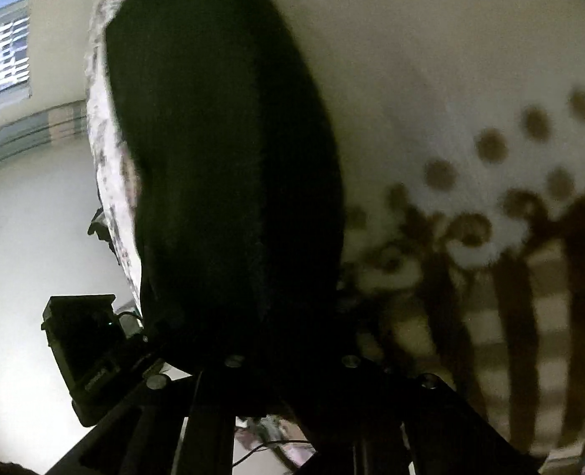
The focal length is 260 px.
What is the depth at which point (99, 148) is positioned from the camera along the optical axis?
26.18 inches

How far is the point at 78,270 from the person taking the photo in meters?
1.816

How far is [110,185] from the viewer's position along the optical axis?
59.6 cm

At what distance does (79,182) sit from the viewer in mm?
1833

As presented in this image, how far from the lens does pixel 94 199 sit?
193.6cm

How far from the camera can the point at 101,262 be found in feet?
6.504

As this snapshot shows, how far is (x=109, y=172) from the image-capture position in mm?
563

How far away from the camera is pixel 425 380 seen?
0.065 metres

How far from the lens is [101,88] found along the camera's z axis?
577mm
